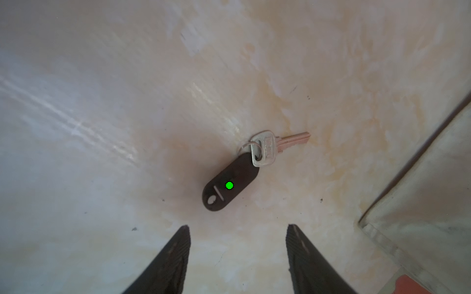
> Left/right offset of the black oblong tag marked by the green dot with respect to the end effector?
Left: 0.4 cm
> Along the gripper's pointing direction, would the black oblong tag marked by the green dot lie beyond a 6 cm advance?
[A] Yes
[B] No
B
